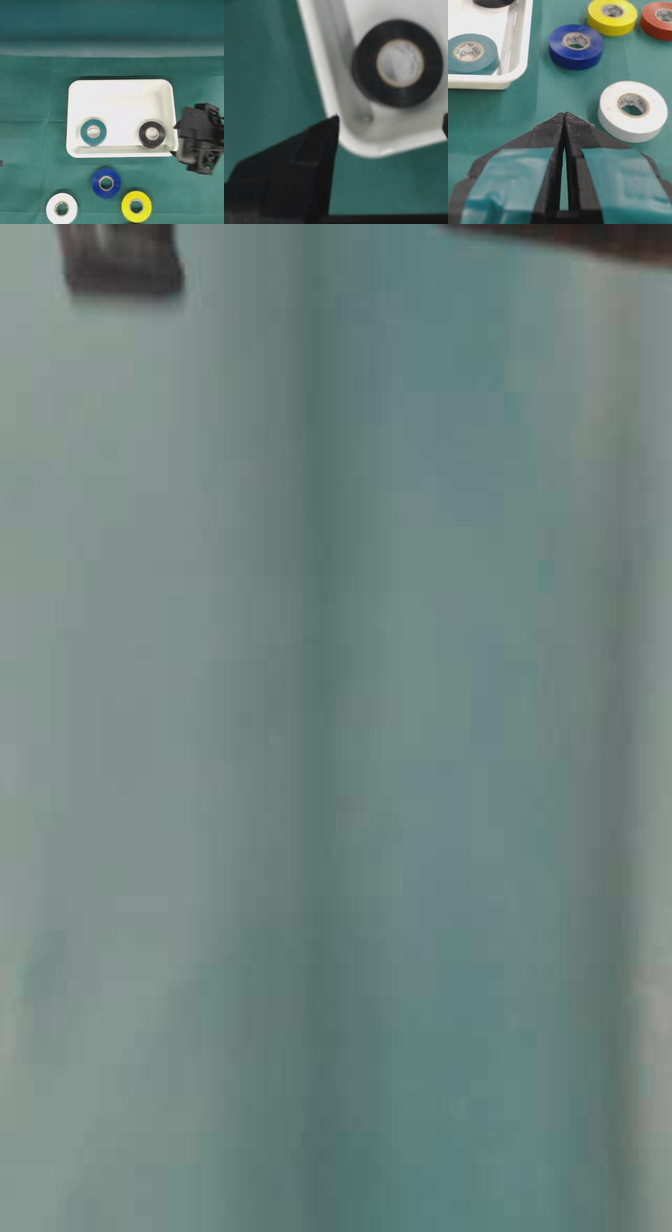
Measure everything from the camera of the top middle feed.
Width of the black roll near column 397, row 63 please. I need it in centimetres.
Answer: 7.2
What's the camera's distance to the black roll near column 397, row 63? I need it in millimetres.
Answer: 260
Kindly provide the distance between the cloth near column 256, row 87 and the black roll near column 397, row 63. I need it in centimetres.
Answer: 11.7
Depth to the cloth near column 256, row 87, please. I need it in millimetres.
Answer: 256
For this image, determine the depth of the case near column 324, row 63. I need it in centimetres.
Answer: 21.9
